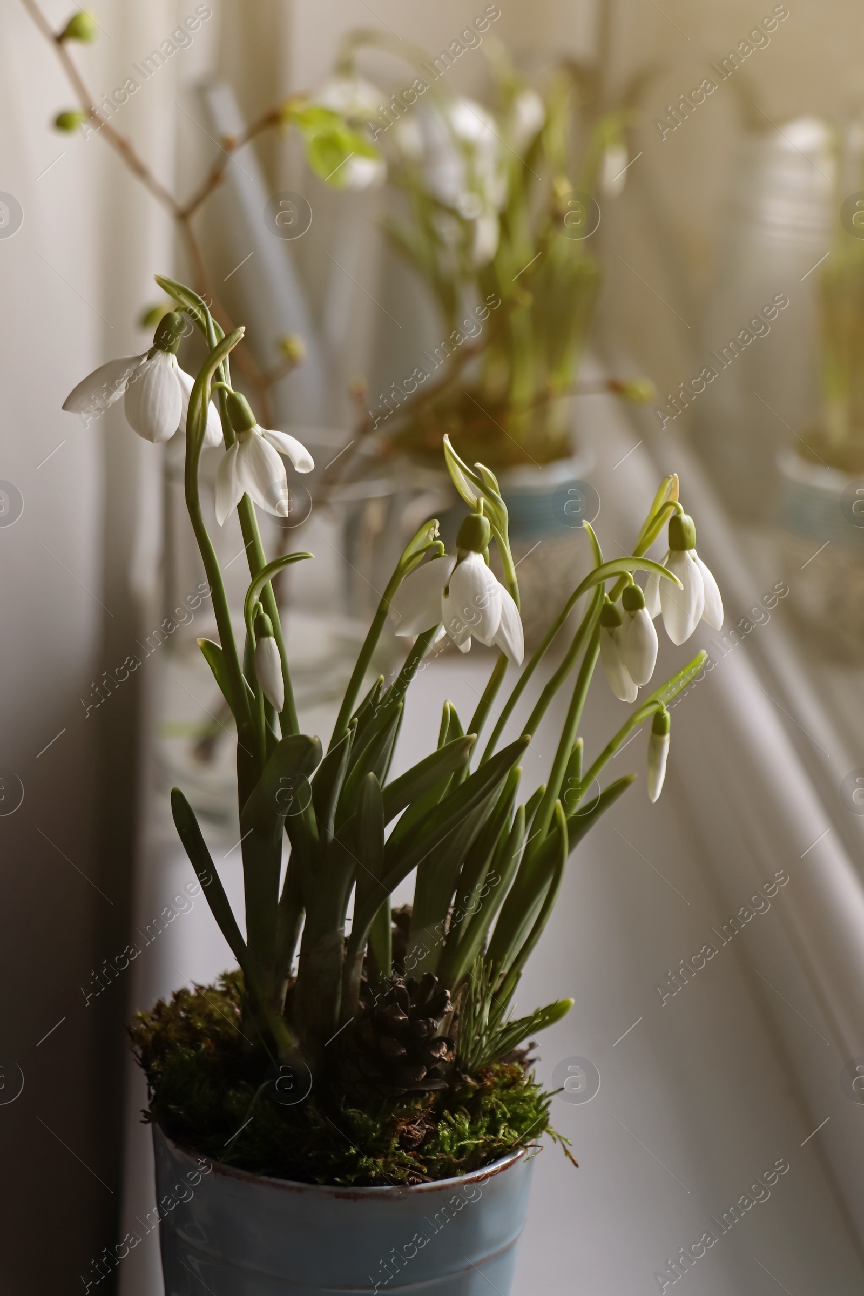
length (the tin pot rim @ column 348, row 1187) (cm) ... 9.5
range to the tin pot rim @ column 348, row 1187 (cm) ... 43.2
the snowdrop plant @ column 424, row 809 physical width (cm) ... 13.0
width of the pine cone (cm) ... 3.0
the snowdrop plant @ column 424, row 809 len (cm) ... 20.7
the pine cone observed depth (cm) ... 44.6
